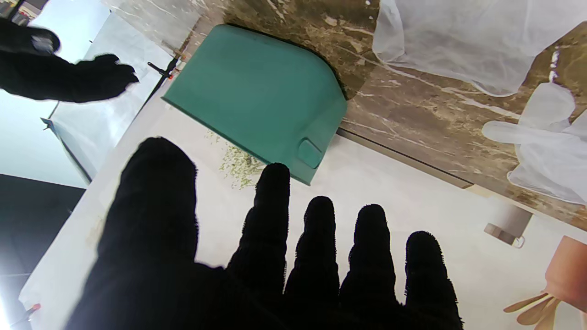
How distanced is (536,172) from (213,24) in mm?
476

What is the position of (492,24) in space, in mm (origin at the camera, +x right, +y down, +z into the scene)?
(121, -89, 153)

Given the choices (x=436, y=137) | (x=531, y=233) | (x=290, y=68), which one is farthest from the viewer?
(x=531, y=233)

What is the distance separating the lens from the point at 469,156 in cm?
34.8

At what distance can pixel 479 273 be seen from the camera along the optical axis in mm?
452

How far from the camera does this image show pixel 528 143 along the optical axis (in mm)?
236

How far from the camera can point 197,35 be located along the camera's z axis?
0.484m

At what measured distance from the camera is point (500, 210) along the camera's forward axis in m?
0.470

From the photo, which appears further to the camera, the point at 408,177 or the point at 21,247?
the point at 21,247

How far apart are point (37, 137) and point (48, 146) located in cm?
12.8

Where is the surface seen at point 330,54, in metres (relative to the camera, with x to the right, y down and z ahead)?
(0.040, -0.136, 0.297)

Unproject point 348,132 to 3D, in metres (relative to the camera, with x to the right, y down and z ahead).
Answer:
(0.118, -0.084, 0.577)

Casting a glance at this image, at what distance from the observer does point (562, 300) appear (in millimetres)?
394

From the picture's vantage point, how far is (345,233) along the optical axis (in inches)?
22.91

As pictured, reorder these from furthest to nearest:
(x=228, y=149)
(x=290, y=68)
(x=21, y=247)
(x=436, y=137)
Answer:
1. (x=21, y=247)
2. (x=228, y=149)
3. (x=436, y=137)
4. (x=290, y=68)

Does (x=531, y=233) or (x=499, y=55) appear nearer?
(x=499, y=55)

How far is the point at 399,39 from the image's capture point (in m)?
0.205

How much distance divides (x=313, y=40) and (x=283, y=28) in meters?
0.040

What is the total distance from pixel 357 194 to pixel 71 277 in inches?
40.65

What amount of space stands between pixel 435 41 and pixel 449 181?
15.71 inches

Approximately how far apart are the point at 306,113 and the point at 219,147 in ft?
1.938

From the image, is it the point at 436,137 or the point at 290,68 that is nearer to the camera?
the point at 290,68

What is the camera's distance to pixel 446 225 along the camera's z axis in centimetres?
50.1
